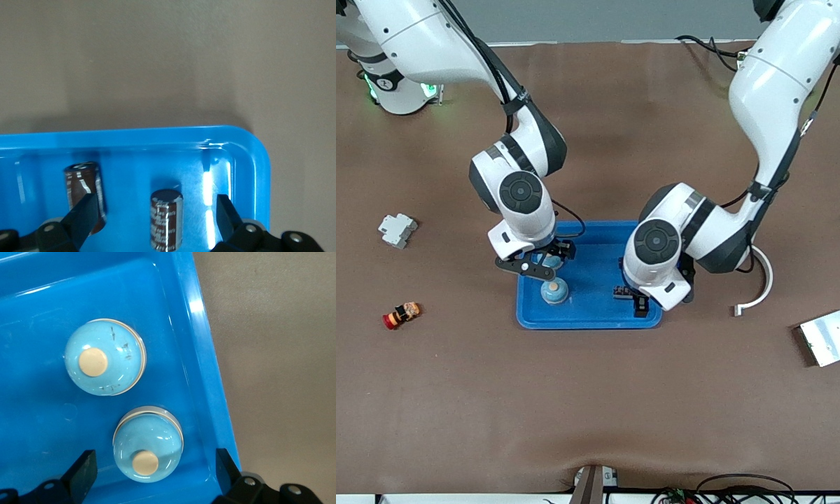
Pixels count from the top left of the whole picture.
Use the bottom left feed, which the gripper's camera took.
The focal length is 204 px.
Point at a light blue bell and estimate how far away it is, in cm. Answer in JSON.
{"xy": [148, 444], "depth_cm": 15.9}
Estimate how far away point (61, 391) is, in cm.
18.6
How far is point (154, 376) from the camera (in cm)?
18.5
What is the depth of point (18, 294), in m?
0.168
